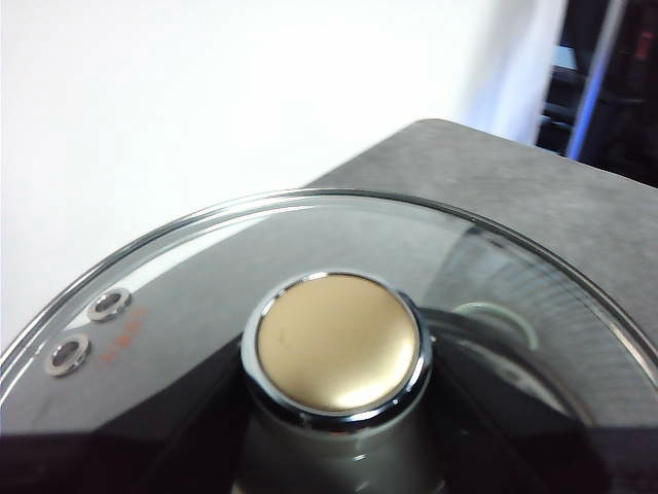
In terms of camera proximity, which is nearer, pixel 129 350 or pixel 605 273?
pixel 129 350

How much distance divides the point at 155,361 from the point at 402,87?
0.788 meters

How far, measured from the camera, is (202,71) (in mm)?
538

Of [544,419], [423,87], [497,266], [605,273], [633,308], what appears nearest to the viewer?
[544,419]

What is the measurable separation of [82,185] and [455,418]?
1.659 feet

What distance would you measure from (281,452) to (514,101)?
133.1 centimetres

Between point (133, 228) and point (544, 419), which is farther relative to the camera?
point (133, 228)

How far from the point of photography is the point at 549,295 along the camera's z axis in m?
0.167

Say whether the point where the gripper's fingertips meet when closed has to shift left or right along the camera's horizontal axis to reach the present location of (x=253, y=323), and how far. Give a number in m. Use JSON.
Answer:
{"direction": "left", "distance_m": 0.018}

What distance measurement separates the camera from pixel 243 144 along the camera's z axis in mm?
631

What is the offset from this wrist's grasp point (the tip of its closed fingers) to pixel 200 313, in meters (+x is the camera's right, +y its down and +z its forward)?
(-0.048, -0.004, 0.033)

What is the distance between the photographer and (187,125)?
555 mm

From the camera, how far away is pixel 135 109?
50.0cm

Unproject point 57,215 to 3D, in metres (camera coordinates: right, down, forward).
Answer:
(-0.292, -0.034, 0.490)

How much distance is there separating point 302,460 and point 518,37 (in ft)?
4.039

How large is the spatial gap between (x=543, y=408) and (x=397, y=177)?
69.8 cm

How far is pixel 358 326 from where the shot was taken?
10.0 cm

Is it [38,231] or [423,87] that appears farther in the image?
[423,87]

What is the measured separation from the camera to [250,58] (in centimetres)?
58.0

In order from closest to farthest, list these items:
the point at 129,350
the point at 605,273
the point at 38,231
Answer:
the point at 129,350
the point at 38,231
the point at 605,273

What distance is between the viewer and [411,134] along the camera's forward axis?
87.8cm

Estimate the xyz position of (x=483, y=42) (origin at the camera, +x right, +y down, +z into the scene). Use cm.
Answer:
(31.2, -43.6, 99.6)

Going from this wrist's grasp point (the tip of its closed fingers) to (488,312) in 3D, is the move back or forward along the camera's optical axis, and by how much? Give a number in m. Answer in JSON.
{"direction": "forward", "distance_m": 0.031}

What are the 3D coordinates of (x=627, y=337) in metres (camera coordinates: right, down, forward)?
(0.093, 0.029, 0.150)

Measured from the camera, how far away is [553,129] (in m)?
1.614

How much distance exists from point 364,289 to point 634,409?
0.092m

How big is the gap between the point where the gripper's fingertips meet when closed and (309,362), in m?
0.039
